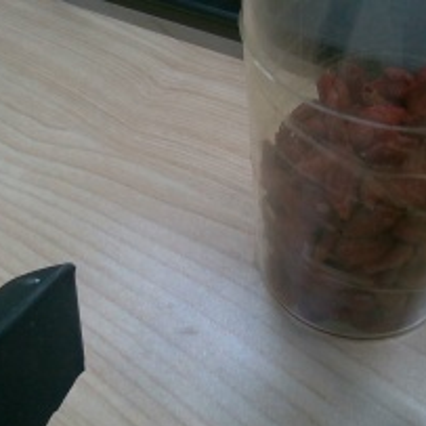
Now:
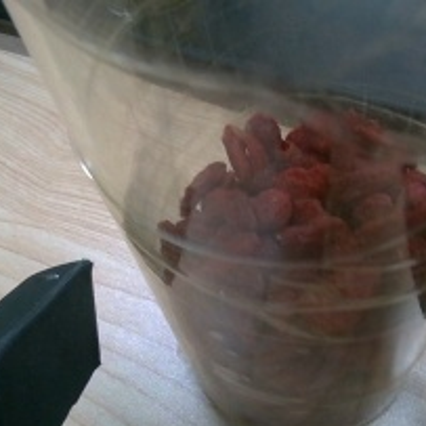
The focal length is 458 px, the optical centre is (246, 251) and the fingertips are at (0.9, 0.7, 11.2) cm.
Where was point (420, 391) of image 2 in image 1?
out of view
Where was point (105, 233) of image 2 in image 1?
[186, 169]
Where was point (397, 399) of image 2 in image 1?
out of view
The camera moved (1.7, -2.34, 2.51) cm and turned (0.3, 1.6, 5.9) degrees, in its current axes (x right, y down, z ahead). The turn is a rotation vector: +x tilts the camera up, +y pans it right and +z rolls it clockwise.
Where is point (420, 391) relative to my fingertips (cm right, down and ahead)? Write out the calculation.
Same point in image 1: out of view, so can't triangulate
Depth by eye: about 11.9 cm
Right of the camera = (x - centre x) * depth / focal length = (420 - 246) * 11.9 / 458 = 4.5 cm
Down from the camera = (y - centre y) * depth / focal length = (391 - 251) * 11.9 / 458 = 3.6 cm
Offset = (right, down, depth) - fingertips = (4.5, 3.6, 11.9) - (0.9, 0.7, 11.2) = (3.6, 2.9, 0.7) cm
Between the fingers? no
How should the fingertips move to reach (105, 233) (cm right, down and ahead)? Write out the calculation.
Same point in image 1: (186, 169)
Lens distortion: small
Without the rotation = (186, 169) rotated by (-0.3, -1.6, -5.9) degrees = (165, 178)
Parallax in x = 165 - 105 = 60 px
Pixels from centre = 165 - 246 = -81 px
Depth = (focal length * move right - pixels from centre * move ahead) / parallax = (458 * 1.7 - (-81) * 2.51) / 60 = (778.6 - (-203.31)) / 60 = 981.91 / 60 = 16.4 cm
Right of the camera = (x - centre x) * depth / focal length = (105 - 246) * 16.4 / 458 = -5.0 cm
Down from the camera = (y - centre y) * depth / focal length = (233 - 251) * 16.4 / 458 = -0.6 cm
Offset = (right, down, depth) - fingertips = (-5.0, -0.6, 16.4) - (0.9, 0.7, 11.2) = (-5.9, -1.3, 5.2) cm
Between the fingers? no
